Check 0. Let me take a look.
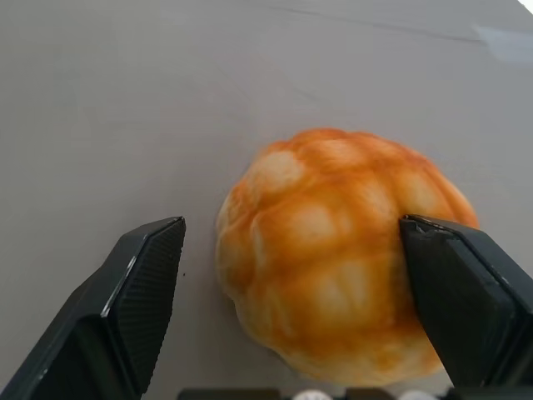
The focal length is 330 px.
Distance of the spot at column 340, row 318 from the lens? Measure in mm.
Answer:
~78 mm
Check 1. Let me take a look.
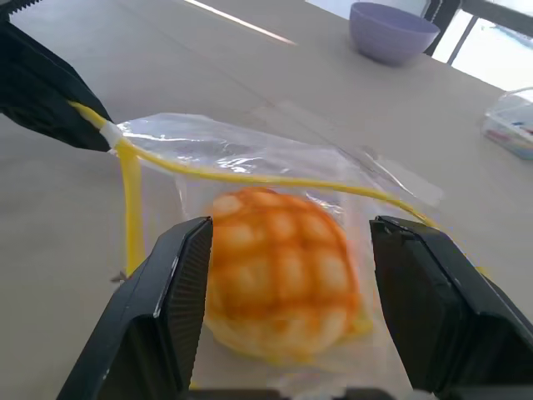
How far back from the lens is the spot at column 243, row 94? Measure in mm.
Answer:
~333 mm
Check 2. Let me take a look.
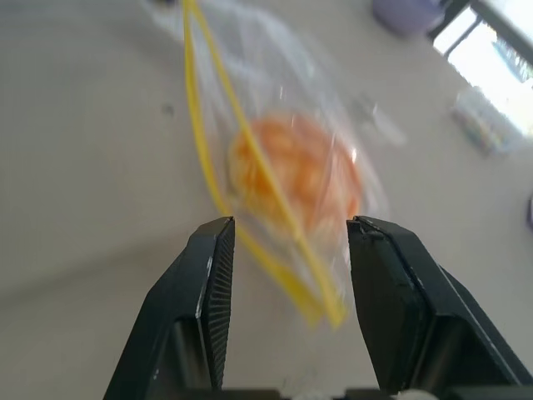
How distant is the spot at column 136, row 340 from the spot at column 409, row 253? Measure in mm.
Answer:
~57 mm
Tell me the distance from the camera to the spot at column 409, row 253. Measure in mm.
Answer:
~71 mm
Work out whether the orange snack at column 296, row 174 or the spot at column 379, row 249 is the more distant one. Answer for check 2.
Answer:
The orange snack at column 296, row 174
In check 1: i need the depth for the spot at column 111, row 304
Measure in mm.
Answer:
~63 mm
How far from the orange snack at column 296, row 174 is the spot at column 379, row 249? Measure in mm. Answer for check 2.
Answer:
~103 mm
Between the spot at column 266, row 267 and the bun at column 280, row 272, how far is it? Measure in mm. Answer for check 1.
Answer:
~6 mm
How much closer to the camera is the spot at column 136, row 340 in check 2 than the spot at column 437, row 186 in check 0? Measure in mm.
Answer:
40 mm
